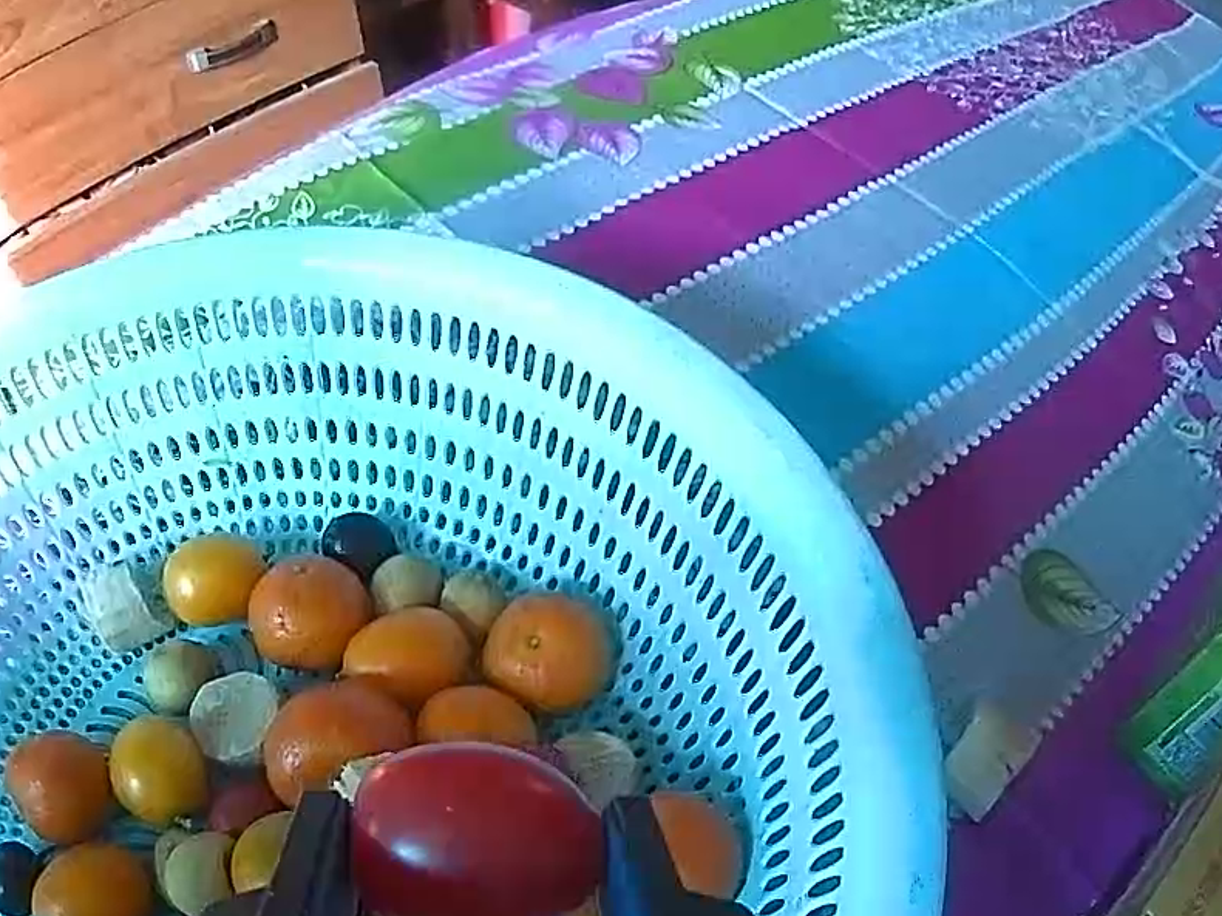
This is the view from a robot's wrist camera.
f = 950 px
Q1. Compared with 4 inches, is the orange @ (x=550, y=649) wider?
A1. nope

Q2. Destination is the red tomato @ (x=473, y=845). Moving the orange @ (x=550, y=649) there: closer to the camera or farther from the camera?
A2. closer

